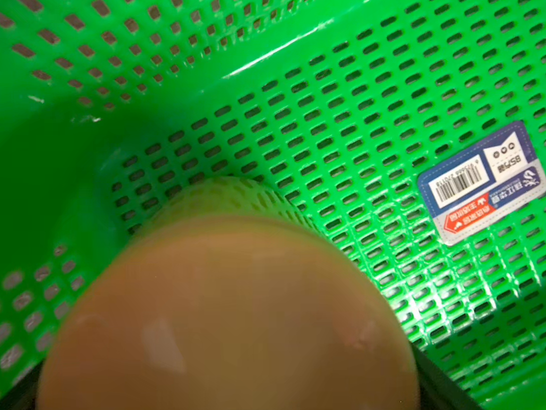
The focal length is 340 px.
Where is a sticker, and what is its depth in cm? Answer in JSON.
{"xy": [491, 178], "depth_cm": 15.7}
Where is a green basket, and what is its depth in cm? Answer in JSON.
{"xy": [41, 43], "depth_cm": 8.6}
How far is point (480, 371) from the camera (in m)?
0.163
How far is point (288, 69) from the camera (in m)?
0.151
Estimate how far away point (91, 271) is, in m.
0.141
